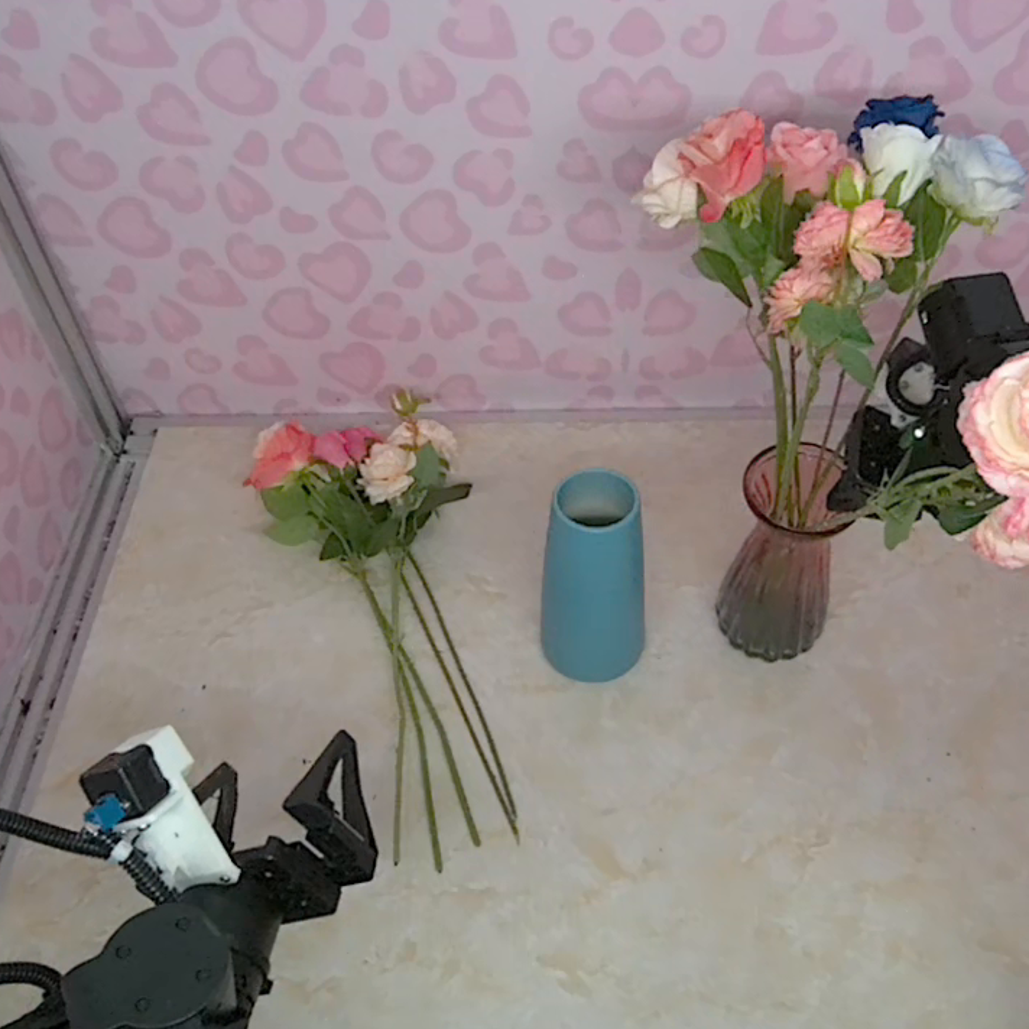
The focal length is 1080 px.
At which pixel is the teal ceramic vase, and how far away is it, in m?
(593, 587), 0.933 m
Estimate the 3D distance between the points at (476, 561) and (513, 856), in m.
0.32
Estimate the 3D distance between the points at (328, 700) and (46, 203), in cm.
55.8
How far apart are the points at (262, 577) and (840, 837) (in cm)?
60.7
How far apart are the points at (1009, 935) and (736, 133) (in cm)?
66.2
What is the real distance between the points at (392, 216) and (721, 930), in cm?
72.4
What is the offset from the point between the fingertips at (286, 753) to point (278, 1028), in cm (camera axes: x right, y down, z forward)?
-4.4, 24.2, 14.1
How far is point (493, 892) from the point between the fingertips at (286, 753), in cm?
28.5
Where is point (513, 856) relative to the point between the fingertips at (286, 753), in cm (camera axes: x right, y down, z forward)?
13.2, 13.6, 22.2
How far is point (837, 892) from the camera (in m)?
0.89
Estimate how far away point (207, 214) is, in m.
1.06
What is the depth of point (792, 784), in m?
0.95
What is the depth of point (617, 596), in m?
0.94
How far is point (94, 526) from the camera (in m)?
1.19
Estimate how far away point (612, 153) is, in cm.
102.3
